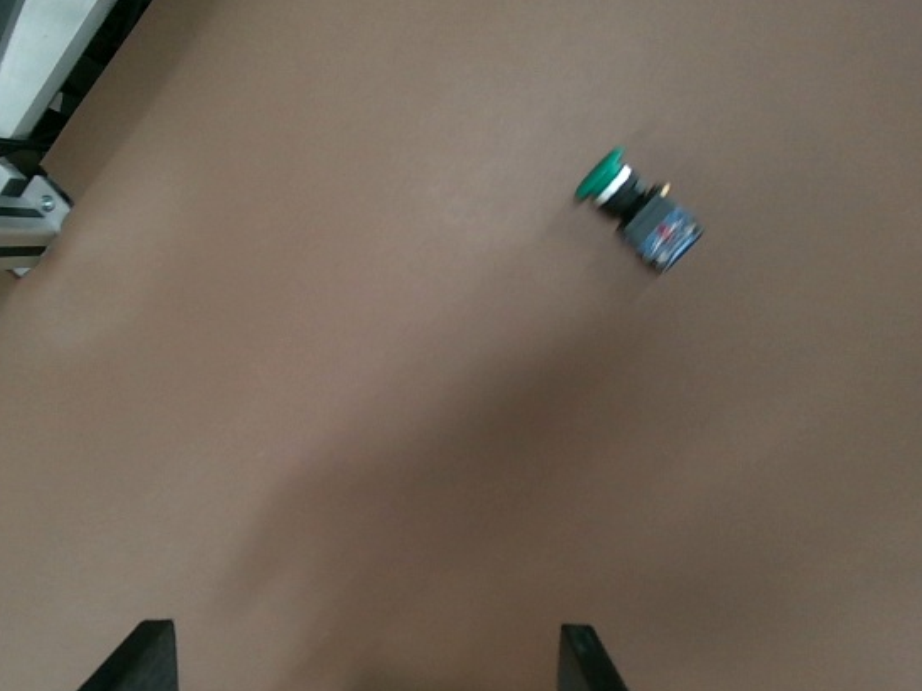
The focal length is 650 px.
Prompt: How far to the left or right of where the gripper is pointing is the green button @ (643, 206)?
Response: Estimate: 6.2 in right.

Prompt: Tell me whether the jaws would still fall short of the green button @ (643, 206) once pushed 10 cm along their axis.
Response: Yes

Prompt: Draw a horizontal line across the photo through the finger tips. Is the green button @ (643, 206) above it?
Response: Yes.

